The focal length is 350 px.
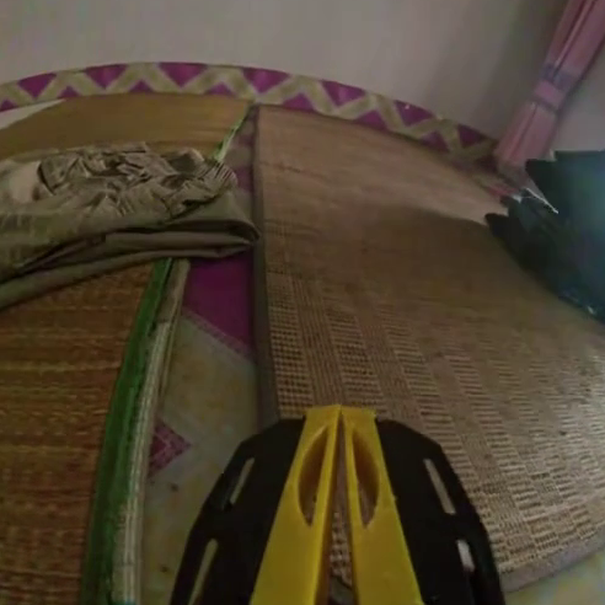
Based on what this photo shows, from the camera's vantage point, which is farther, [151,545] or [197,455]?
[197,455]

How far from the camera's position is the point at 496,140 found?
2.012m

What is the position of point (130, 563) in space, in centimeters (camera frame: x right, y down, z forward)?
(-12.5, 16.4, 17.6)

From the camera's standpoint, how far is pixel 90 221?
391 millimetres

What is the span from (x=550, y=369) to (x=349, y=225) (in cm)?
44.2

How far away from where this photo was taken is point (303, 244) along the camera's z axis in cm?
57.2

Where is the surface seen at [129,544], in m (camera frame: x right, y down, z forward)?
(-0.128, 0.156, 0.187)

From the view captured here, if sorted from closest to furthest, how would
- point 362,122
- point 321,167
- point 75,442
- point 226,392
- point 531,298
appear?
point 75,442
point 226,392
point 531,298
point 321,167
point 362,122

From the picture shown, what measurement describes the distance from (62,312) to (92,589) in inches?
11.29

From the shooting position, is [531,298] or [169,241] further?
[531,298]

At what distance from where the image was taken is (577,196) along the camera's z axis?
2.185 feet

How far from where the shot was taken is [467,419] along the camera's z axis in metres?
0.336

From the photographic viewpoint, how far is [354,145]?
1.364 m

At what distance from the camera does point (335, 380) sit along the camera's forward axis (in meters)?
0.348

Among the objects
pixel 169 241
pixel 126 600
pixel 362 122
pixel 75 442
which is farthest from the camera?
pixel 362 122

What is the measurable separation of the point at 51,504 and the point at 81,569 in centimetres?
5.6

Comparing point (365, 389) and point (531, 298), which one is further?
point (531, 298)

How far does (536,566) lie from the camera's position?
20.5cm

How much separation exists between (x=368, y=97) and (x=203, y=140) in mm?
1385

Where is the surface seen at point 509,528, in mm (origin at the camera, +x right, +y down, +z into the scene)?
(193, 200, 236)

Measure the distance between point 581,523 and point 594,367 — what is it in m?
0.374

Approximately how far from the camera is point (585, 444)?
0.338 m

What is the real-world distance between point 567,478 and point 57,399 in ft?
1.778
